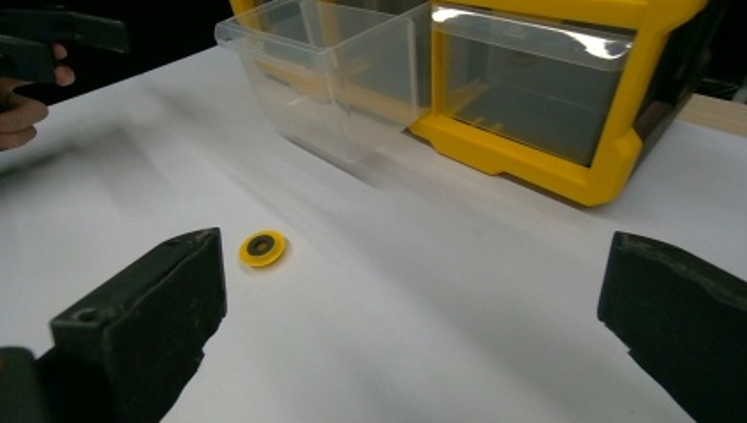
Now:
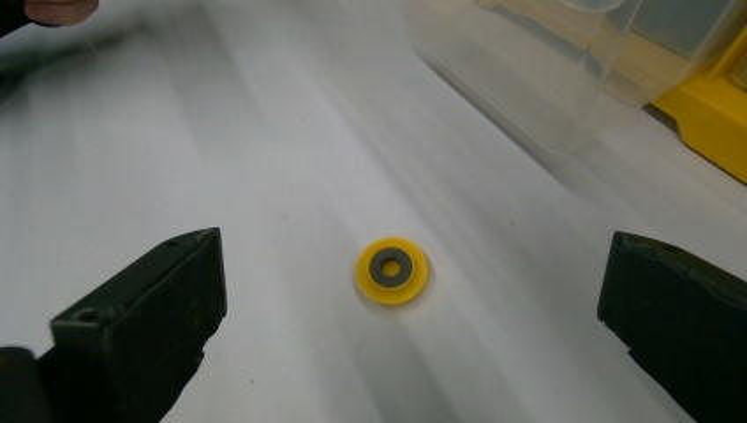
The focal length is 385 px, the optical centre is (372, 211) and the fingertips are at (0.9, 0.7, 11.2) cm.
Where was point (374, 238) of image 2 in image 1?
[251, 233]
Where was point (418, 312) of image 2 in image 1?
[281, 269]
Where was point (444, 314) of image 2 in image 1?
[298, 265]
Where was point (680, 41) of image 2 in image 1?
[401, 94]
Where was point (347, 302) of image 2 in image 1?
[232, 270]
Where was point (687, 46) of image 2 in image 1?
[407, 96]
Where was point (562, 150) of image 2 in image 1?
[353, 159]
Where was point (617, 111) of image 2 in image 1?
[382, 133]
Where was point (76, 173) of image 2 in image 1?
[18, 248]
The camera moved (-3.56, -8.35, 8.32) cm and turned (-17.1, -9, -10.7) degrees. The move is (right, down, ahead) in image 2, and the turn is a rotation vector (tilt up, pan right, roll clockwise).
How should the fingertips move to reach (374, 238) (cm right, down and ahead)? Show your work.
Same point in image 1: (251, 233)
Lens distortion: small
With the camera's turn undone = (251, 233) rotated by (17.1, 9, 10.7) degrees = (321, 100)
Disparity in y = 100 - 238 = -138 px
Pixels from centre = 100 - 211 = -111 px
Depth = (focal length × move down - pixels from centre × move ahead) / disparity = (385 × (-8.35) - (-111) × 8.32) / (-138) = (-3214.75 - (-923.52)) / (-138) = -2291.23 / (-138) = 16.6 cm
Right of the camera = (x - centre x) × depth / focal length = (374 - 372) × 16.6 / 385 = 0.1 cm
Down from the camera = (y - centre y) × depth / focal length = (238 - 211) × 16.6 / 385 = 1.2 cm
From the fingertips = (right, down, depth) - fingertips = (0.1, 1.2, 16.6) - (0.9, 0.7, 11.2) = (-0.8, 0.5, 5.4) cm
Would the fingertips close on that exact spot? no
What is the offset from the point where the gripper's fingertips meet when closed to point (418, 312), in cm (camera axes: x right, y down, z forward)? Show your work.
Same point in image 1: (281, 269)
Lens distortion: small
With the camera's turn undone = (281, 269) rotated by (17.1, 9, 10.7) degrees = (345, 142)
Disparity in y = 142 - 312 = -170 px
Pixels from centre = 142 - 211 = -69 px
Depth = (focal length × move down - pixels from centre × move ahead) / disparity = (385 × (-8.35) - (-69) × 8.32) / (-170) = (-3214.75 - (-574.08)) / (-170) = -2640.67 / (-170) = 15.5 cm
Right of the camera = (x - centre x) × depth / focal length = (418 - 372) × 15.5 / 385 = 1.9 cm
Down from the camera = (y - centre y) × depth / focal length = (312 - 211) × 15.5 / 385 = 4.1 cm
From the fingertips = (right, down, depth) - fingertips = (1.9, 4.1, 15.5) - (0.9, 0.7, 11.2) = (1.0, 3.4, 4.3) cm
Would the fingertips close on that exact spot? no
